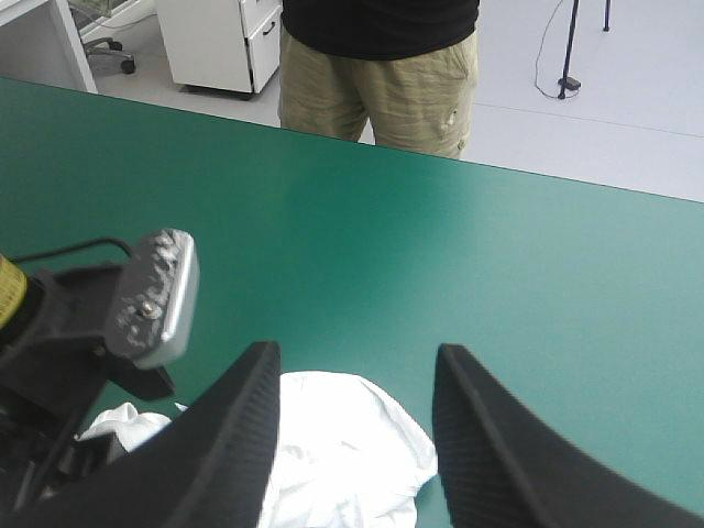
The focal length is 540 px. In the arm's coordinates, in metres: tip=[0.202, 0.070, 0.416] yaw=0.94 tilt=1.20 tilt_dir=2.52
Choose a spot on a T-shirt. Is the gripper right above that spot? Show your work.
T-shirt: at (342, 451)
Where the gripper would land: below the picture
Error right in the picture ≈ -0.014 m
Error up in the picture ≈ 0.150 m
Picture right, in the arm's axes = (cos(yaw), sin(yaw)) = (cos(0.94), sin(0.94)) = (0.590, 0.808)
Picture up, in the arm's axes = (-sin(yaw), cos(yaw)) = (-0.808, 0.590)
Move = error right * picture right + error up * picture up = -0.014 * (0.590, 0.808) + 0.150 * (-0.808, 0.590) = (-0.129, 0.077) m
New position = tip + move = (0.202, 0.070) + (-0.129, 0.077) = (0.073, 0.147) m
Length of the move = sqrt((-0.129)^2 + 0.077^2) = 0.150 m
Lined up (within 0.02 m)? 0.150 >= 0.02, so no
